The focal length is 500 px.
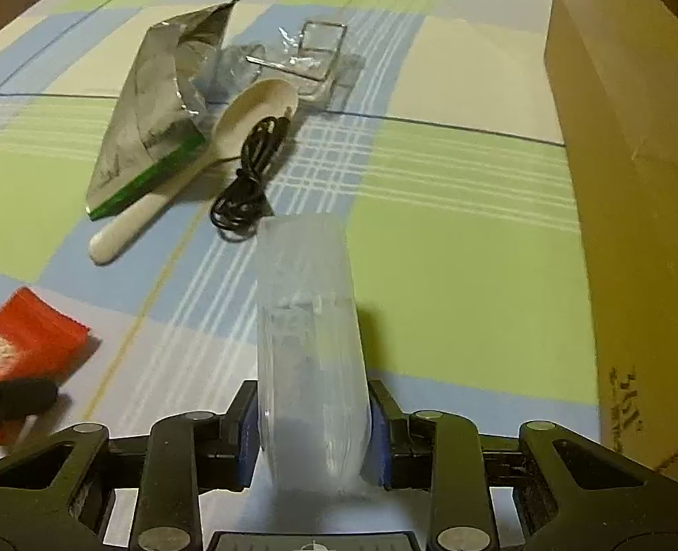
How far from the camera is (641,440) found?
5.41 inches

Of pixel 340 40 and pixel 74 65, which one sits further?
pixel 74 65

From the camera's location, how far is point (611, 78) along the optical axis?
0.196m

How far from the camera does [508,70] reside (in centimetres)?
34.9

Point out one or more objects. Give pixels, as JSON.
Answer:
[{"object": "clear plastic container", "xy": [310, 336]}]

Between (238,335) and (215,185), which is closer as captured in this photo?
(238,335)

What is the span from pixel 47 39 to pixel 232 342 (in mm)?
447

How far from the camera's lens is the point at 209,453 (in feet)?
0.299

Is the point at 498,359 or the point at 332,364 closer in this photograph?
the point at 332,364

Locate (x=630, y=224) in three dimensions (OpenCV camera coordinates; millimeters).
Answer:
(112, -19, 173)

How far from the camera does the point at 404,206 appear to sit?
259mm

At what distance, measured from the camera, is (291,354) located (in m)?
0.121

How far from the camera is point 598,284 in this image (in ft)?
0.682

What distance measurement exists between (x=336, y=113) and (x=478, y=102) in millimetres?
96

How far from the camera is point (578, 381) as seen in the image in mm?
193

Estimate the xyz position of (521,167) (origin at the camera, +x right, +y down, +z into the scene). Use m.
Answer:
(0.106, -0.061, 0.278)

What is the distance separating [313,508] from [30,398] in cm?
11.6

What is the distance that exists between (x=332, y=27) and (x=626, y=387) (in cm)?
29.3
